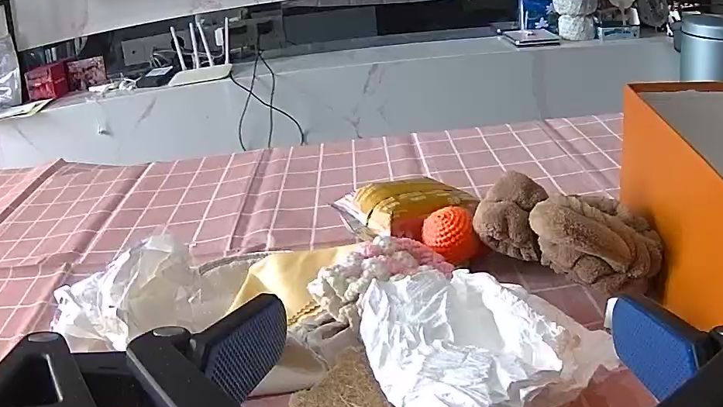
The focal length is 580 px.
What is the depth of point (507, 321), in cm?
27.3
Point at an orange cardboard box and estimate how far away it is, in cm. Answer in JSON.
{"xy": [701, 219], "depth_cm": 29.8}
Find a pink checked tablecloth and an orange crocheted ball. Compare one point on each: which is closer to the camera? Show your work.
Pink checked tablecloth: at (135, 205), depth ~ 57.3 cm
Orange crocheted ball: at (449, 232), depth ~ 40.8 cm
Compare the depths: 40.8 < 57.3
Answer: orange crocheted ball
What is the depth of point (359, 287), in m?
0.328
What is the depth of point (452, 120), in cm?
174.5
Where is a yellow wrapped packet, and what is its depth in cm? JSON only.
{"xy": [407, 203], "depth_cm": 44.1}
